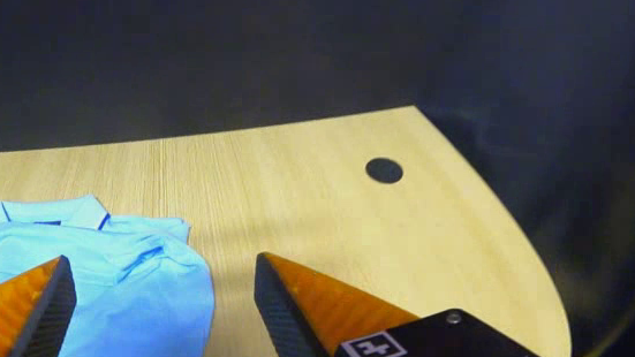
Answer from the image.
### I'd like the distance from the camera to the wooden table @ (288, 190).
about 45.2cm

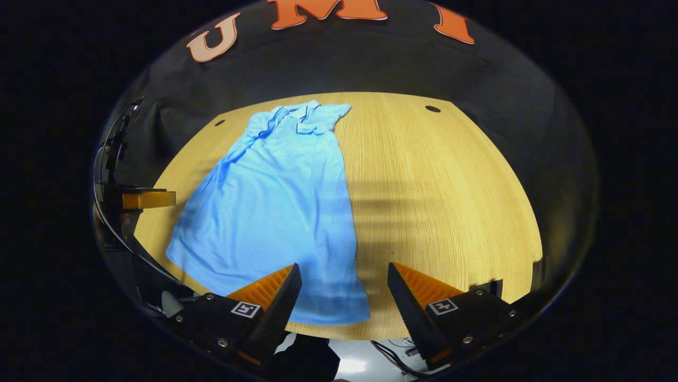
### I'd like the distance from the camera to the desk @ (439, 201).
about 21.7cm

